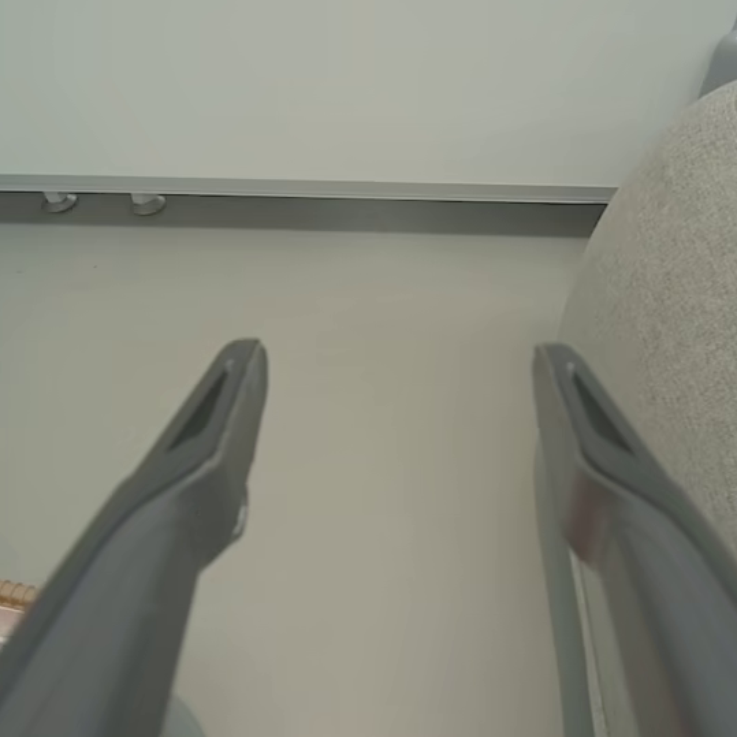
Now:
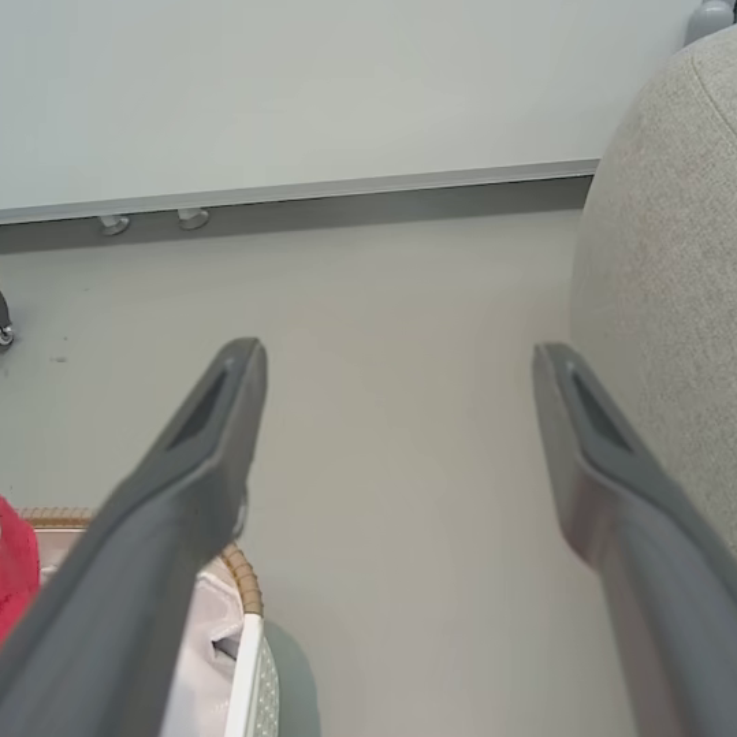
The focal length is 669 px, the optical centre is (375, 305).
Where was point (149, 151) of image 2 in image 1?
[101, 126]
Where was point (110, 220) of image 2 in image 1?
[55, 197]
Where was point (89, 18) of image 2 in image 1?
out of view
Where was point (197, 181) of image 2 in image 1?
[154, 165]
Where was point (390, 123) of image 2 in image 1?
[374, 125]
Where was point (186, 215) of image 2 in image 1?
[140, 199]
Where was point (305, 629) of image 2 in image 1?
[216, 706]
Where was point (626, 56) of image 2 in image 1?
[642, 80]
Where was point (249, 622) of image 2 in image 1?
out of view
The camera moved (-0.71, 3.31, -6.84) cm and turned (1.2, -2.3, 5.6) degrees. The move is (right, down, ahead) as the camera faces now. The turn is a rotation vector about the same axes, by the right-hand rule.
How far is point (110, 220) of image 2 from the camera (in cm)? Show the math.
Match in image 1: (55, 197)
Lens distortion: small
Corrected for the turn = (55, 197) rotated by (-1.2, 2.3, -5.6) degrees = (80, 243)
Parallax in x = 80 - 110 = -30 px
Pixels from centre = 80 - 375 = -295 px
Depth = (focal length * move right - pixels from centre * move ahead) / parallax = (669 * (-0.71) - (-295) * (-6.84)) / (-30) = (-474.99 - 2017.8) / (-30) = -2492.79 / (-30) = 83.1 cm
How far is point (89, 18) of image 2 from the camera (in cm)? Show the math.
Match in image 1: out of view, so can't triangulate
Depth by eye ~ 60.4 cm
